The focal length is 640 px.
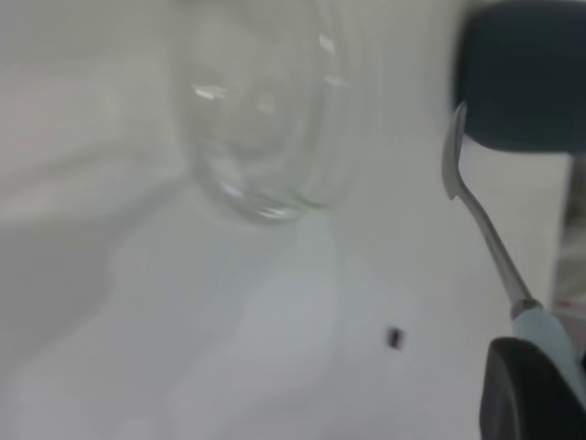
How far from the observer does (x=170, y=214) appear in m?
0.194

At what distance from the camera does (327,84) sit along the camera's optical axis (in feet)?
0.863

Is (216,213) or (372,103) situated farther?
(372,103)

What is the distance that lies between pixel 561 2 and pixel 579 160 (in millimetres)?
673

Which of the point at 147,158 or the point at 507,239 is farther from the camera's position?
the point at 507,239

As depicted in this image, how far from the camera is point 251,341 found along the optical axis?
0.241 m

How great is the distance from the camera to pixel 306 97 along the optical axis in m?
0.249

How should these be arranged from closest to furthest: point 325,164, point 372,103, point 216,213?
point 216,213 → point 325,164 → point 372,103

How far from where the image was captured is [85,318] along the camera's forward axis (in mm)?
171

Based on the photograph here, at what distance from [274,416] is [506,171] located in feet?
1.194

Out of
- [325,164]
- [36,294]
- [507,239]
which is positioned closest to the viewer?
[36,294]

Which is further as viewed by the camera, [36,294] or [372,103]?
[372,103]

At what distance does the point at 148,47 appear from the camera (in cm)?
17.8

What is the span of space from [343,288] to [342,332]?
0.88 inches

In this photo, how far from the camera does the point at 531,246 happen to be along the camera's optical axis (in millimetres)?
710

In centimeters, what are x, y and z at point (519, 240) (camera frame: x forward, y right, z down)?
(64.6, 22.7, 2.1)

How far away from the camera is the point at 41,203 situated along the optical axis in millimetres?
155

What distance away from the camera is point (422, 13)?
0.339 m

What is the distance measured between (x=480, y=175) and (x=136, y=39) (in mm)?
355

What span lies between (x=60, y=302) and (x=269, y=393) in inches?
4.62

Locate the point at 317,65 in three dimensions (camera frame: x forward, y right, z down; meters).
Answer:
(0.253, 0.009, -0.060)

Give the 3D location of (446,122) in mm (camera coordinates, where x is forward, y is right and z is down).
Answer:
(394, 94, -59)

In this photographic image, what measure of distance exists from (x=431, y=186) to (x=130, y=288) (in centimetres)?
24.6
